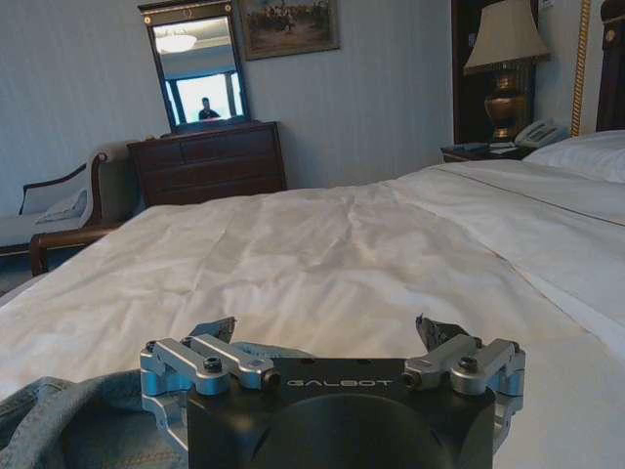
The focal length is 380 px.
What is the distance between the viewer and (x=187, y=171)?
296.6 cm

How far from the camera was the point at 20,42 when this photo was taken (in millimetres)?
3051

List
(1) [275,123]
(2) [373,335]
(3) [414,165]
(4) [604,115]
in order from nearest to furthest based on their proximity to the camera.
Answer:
(2) [373,335]
(4) [604,115]
(1) [275,123]
(3) [414,165]

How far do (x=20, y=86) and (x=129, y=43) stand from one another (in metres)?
0.994

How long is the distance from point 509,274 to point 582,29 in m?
1.839

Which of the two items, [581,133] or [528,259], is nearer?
[528,259]

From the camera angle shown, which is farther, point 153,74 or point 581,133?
point 153,74

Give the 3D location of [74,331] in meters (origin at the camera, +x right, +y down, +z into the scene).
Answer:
(-0.397, 0.162, 0.645)

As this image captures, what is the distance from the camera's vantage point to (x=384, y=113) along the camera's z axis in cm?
336.0

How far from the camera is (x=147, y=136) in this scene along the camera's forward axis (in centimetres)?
331.6

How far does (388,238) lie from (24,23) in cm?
364.8

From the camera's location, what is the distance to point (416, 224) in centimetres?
96.9

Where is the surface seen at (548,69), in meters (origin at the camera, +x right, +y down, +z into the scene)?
(1.319, -0.918, 2.075)

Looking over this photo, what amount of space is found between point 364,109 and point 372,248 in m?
2.758

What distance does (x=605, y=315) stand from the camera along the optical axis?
1.532 ft

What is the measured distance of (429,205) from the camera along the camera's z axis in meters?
1.083

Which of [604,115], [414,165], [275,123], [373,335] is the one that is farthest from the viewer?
[414,165]

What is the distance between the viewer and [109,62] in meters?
3.125

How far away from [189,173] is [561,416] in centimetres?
293.3

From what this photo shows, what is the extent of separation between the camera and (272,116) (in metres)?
3.323

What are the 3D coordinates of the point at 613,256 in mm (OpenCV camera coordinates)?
(441, 28, 545)

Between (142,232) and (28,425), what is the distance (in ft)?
3.097

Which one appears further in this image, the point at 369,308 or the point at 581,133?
the point at 581,133
